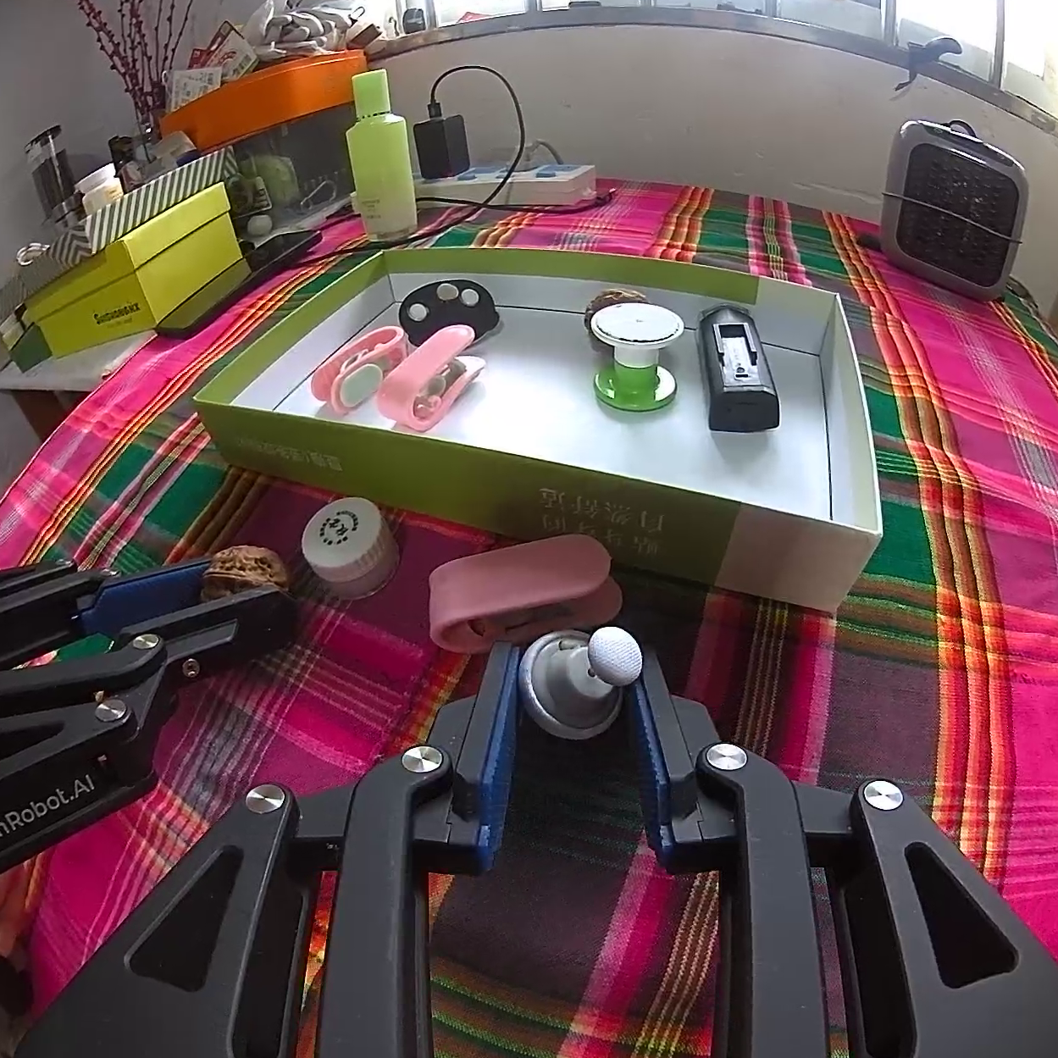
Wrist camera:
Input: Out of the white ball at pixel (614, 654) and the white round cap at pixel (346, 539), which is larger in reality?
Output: the white round cap
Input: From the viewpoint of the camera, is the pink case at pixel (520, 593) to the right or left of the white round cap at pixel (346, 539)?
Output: right
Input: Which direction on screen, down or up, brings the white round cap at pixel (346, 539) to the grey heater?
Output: up
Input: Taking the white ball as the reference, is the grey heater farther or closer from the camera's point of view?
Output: farther
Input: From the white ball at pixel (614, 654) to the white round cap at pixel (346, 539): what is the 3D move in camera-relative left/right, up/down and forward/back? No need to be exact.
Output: left: 7 centimetres; up: 2 centimetres; forward: 4 centimetres
